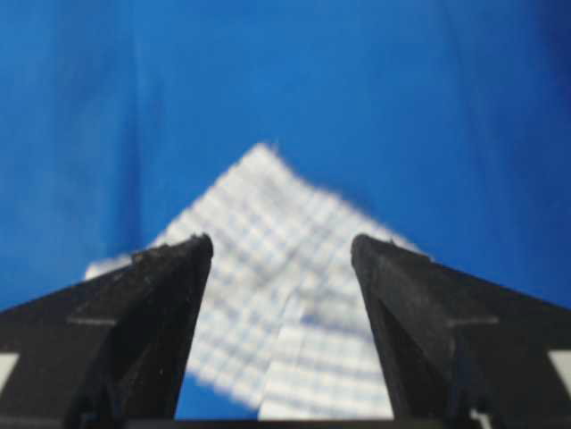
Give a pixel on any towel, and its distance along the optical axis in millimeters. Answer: x=285, y=295, 412 millimetres
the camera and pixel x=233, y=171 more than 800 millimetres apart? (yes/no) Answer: no
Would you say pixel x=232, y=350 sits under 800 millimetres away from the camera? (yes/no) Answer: yes
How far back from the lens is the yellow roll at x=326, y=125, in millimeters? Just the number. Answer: no yellow roll visible
